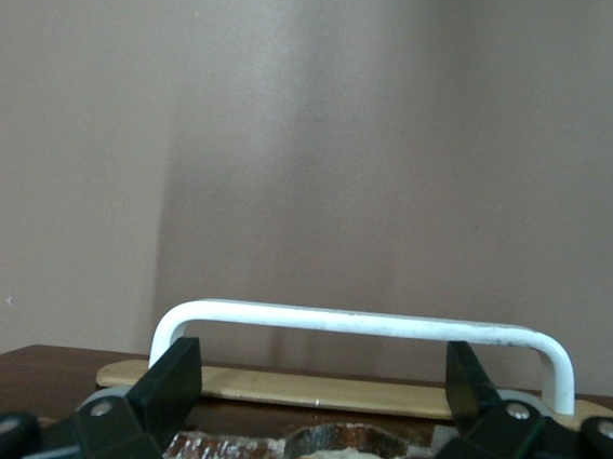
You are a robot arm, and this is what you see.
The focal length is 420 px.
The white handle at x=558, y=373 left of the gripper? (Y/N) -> N
